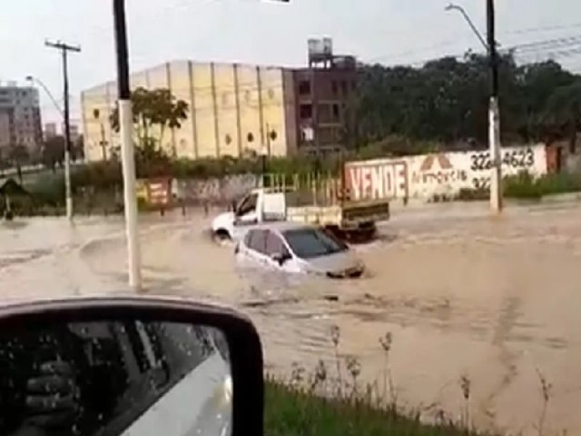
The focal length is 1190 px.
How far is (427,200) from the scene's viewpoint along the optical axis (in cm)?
4966

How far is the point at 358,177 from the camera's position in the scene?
51.8 meters

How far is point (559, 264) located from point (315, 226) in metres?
5.29

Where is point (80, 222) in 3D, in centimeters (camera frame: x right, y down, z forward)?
(-986, 19, 5594)

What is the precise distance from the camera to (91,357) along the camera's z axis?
2.73m

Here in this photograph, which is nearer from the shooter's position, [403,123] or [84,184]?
[84,184]

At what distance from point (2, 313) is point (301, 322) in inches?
643

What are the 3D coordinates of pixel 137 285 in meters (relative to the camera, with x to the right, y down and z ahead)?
(-2.52, 1.12, 19.66)

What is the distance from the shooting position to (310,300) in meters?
21.2

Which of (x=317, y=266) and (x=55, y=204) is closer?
(x=317, y=266)

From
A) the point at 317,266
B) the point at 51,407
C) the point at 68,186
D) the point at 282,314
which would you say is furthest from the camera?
the point at 68,186

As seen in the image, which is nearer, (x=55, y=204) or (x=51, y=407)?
(x=51, y=407)

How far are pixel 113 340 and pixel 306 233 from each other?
22061 millimetres

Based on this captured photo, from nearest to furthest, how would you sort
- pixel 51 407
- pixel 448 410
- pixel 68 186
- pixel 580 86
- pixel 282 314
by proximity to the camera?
1. pixel 51 407
2. pixel 448 410
3. pixel 282 314
4. pixel 68 186
5. pixel 580 86

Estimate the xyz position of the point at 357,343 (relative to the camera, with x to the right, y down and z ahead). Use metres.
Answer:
(0.88, 1.67, 15.80)

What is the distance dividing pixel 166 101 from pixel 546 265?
50863 mm

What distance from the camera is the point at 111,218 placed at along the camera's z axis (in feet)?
186

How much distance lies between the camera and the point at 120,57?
61.5 feet

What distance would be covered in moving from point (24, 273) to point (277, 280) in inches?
425

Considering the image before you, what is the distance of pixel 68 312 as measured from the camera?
262 cm

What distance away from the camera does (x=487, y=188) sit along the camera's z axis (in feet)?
157

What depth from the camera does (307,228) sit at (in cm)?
2491

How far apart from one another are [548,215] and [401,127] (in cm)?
4104
